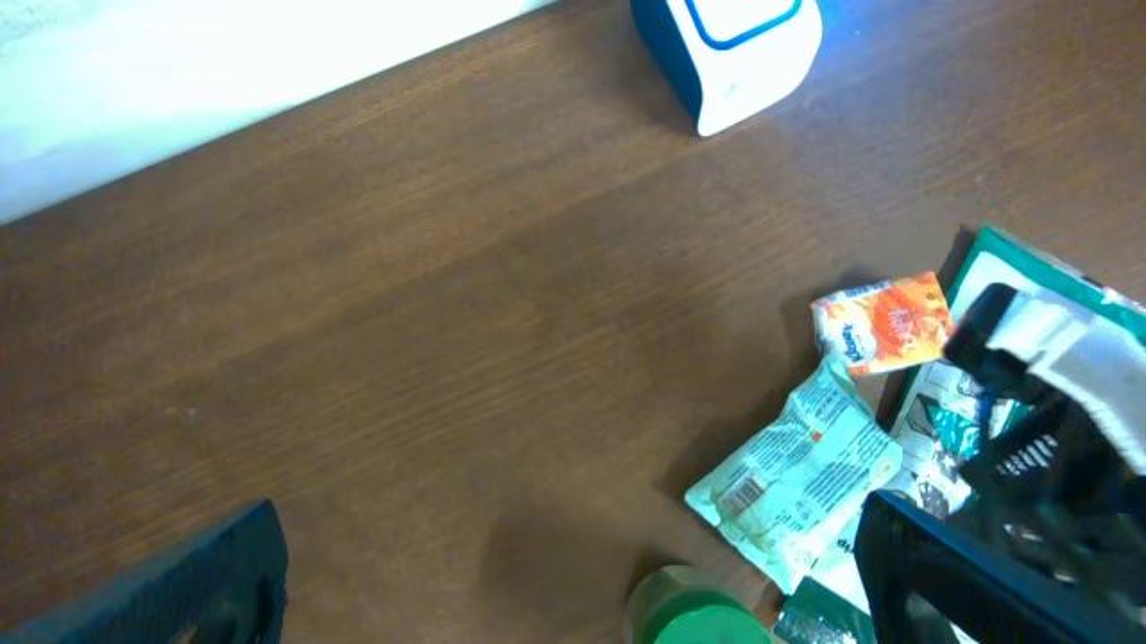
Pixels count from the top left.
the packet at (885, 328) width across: 5.5 centimeters
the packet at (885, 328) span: 7.8 centimeters
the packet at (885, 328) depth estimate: 36.1 centimeters
